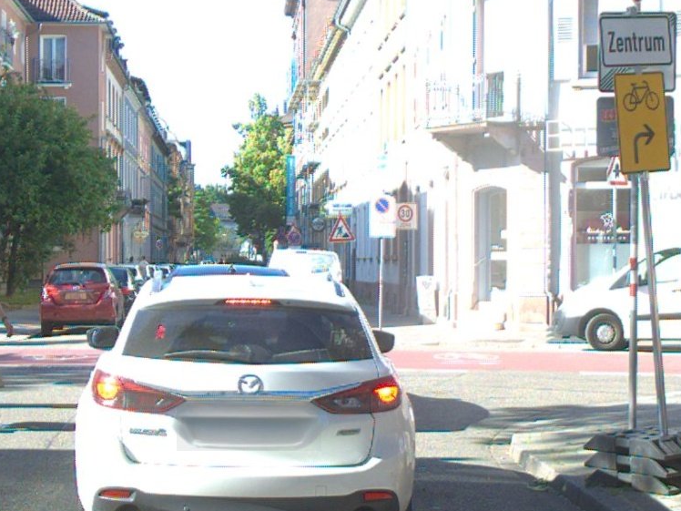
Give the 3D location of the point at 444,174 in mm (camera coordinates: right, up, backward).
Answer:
(2522, 1868, -35726)

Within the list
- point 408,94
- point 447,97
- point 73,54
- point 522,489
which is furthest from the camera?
point 73,54

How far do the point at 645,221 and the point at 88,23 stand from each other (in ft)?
146

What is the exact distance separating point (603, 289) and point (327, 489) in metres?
19.4

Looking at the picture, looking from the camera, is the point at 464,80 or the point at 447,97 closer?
the point at 464,80

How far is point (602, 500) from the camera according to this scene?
9481mm

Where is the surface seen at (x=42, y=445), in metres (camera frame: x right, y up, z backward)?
(-2.53, -1.54, -12.37)

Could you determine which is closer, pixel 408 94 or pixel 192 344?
pixel 192 344

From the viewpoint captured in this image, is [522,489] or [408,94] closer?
[522,489]

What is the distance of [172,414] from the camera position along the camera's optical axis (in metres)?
7.16

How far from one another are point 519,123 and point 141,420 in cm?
2500

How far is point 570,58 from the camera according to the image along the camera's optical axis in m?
31.3

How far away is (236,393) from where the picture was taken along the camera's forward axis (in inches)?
285

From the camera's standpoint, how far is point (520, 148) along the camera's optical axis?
31.6 metres

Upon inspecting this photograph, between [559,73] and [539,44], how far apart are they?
74cm

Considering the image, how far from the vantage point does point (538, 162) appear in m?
31.5

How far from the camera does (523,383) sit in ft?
60.5

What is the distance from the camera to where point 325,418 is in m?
7.24

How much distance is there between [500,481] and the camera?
1086cm

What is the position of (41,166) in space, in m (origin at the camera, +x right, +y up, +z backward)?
(-8.89, 2.54, -43.38)

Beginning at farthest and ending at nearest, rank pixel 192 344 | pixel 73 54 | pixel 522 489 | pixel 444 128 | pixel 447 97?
pixel 73 54, pixel 447 97, pixel 444 128, pixel 522 489, pixel 192 344

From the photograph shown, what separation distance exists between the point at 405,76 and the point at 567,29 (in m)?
13.6

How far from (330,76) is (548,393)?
57.9 meters
